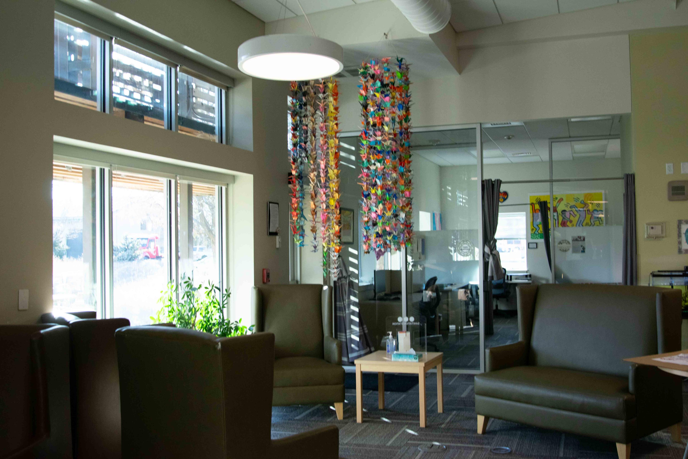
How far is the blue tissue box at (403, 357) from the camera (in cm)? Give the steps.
Edges: (391, 356), (419, 357)
Physical size: about 21.9 cm
Size in the image = sqrt((419 - 391)^2 + (357 - 356)^2) = 28 px
Focal length: about 570 px
Depth = focal length * physical size / size in the image = 570 * 21.9 / 28 = 445.8 cm
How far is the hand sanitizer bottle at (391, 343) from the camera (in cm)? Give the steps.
Edges: (391, 331), (390, 355)
Physical size: about 20.6 cm
Size in the image = sqrt((391 - 390)^2 + (355 - 331)^2) = 24 px
Depth = focal length * physical size / size in the image = 570 * 20.6 / 24 = 489.2 cm
